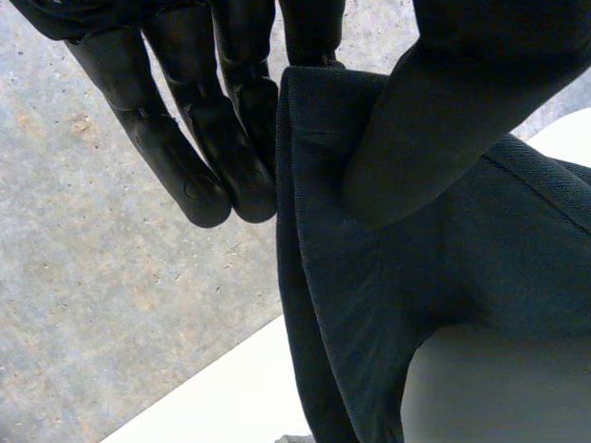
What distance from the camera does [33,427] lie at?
530 millimetres

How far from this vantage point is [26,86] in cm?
49.3

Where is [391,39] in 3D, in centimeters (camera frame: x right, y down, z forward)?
(17.9, -33.8, 69.5)

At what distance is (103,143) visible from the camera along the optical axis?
53.1 centimetres

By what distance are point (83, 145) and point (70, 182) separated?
5.5 centimetres

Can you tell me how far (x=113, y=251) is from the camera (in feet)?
1.789

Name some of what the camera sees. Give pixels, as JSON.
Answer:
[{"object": "garment", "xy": [488, 263]}]

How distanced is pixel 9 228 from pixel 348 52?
591 millimetres

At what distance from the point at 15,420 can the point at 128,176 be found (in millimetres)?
379

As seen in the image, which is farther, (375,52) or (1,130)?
(375,52)

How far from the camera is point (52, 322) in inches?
20.68

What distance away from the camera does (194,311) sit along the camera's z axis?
590 mm

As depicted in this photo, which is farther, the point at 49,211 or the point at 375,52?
the point at 375,52

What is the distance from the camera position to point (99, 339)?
54.6cm

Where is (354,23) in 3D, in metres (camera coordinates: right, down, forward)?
(0.105, -0.352, 0.665)

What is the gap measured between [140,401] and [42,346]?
0.533ft

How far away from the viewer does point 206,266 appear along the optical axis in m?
0.594
